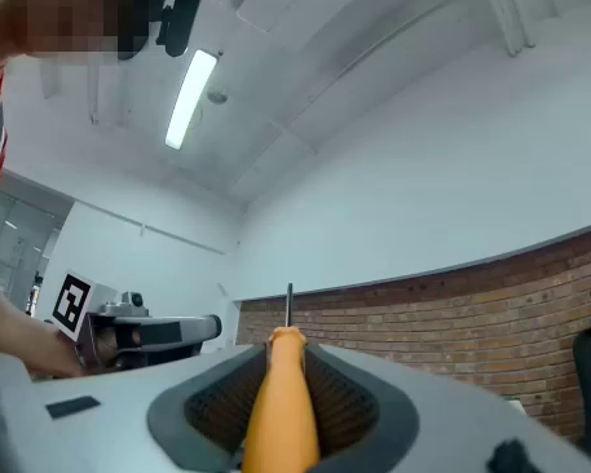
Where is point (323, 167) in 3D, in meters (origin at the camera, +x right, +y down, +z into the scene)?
(0.316, -0.763, 2.103)

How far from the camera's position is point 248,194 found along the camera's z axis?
328.9cm

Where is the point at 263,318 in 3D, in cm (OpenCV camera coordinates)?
(-38.6, 99.2, 221.7)

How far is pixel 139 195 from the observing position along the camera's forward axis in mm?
2370

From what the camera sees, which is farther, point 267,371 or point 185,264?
point 185,264

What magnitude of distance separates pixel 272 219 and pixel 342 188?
1.132 m

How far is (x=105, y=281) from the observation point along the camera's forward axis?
5.831ft

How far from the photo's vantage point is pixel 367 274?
1.257 m

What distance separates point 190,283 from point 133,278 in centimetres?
77.7

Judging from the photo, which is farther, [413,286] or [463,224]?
[413,286]

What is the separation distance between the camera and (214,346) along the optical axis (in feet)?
7.591

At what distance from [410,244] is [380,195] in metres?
0.467

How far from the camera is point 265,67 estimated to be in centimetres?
166.0

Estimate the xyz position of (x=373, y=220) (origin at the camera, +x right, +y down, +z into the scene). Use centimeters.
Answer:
(56.4, -12.1, 138.1)

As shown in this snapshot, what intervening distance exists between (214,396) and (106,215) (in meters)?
3.212

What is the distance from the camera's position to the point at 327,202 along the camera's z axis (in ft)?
6.087

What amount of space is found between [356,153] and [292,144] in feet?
3.079

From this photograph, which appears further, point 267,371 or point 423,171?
point 423,171

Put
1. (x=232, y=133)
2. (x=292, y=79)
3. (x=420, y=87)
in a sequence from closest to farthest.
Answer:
(x=420, y=87)
(x=292, y=79)
(x=232, y=133)

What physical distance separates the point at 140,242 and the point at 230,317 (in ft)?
5.486

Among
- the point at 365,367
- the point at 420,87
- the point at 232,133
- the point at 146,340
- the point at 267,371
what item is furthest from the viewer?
the point at 232,133

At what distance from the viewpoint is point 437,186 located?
1078mm

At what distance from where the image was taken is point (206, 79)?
141.0 centimetres
